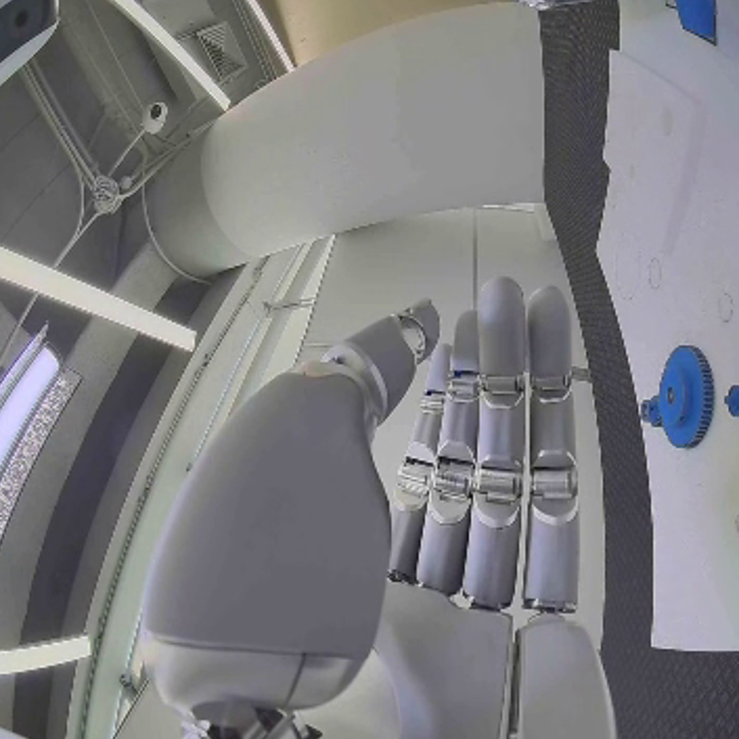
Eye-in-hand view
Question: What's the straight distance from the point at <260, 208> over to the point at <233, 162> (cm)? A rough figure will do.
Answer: 23

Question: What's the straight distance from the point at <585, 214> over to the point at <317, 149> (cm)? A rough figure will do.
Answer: 105

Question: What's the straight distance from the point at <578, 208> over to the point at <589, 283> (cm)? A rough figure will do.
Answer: 11

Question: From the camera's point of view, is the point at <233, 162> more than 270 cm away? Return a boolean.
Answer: False

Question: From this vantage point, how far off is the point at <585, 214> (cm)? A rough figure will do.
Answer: 37

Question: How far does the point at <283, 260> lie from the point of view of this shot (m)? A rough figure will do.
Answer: 2.02

